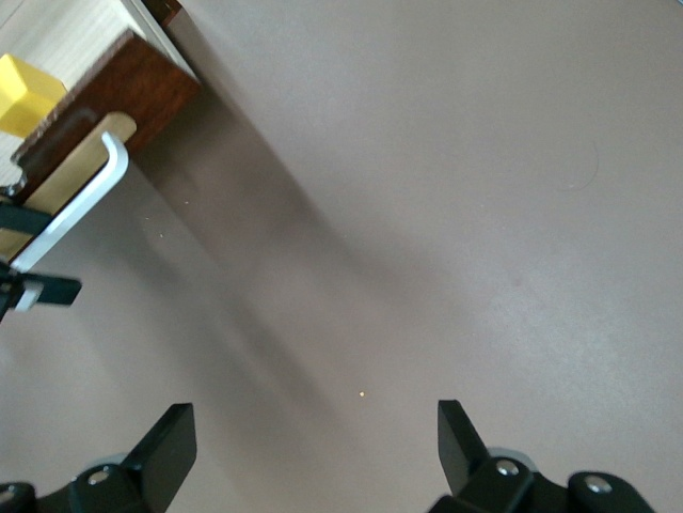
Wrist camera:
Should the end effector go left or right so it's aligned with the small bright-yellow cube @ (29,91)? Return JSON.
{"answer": "left"}
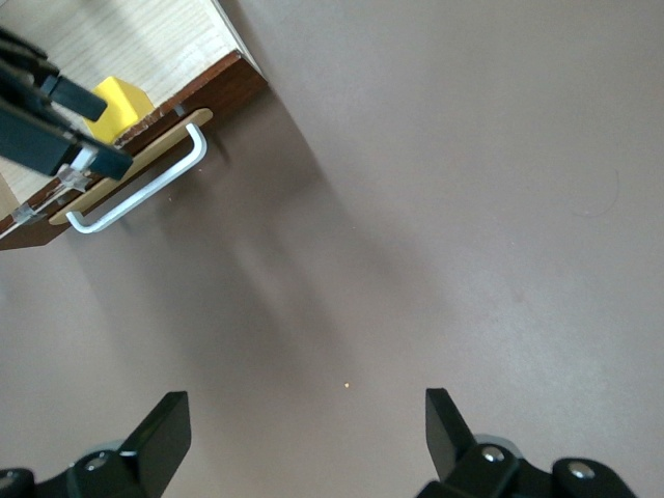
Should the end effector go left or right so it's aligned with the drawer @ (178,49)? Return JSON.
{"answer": "left"}
